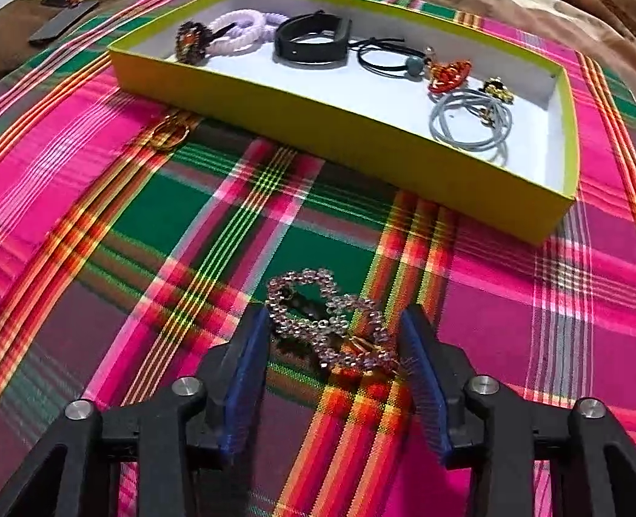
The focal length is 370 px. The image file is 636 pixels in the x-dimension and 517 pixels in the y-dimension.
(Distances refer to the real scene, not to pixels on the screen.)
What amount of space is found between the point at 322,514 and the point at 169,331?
8.2 centimetres

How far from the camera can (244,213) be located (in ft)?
0.516

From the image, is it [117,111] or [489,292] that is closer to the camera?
[489,292]

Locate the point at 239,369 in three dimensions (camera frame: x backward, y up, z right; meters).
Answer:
(-0.087, -0.027, -0.019)

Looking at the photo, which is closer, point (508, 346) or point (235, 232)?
point (508, 346)

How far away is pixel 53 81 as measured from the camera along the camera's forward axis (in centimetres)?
22.8

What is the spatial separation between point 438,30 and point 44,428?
32.1cm

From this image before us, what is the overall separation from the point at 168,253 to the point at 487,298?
0.130 m

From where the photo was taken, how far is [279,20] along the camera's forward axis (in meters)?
0.260

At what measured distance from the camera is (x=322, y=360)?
0.394 feet

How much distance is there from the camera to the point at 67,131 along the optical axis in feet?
0.624

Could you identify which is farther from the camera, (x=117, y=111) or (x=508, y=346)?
(x=117, y=111)

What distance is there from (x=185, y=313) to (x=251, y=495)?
0.225 ft

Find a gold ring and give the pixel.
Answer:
[168,133]

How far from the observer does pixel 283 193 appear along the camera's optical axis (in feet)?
0.538

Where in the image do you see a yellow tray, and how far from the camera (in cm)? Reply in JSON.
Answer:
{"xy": [334, 130], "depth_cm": 15.6}

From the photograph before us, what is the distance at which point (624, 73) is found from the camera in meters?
0.401

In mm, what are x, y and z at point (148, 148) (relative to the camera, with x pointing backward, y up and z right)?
(-180, 57, -92)

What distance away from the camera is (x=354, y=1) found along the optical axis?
237mm

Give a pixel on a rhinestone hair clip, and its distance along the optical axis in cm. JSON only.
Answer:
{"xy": [328, 324], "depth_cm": 12.5}
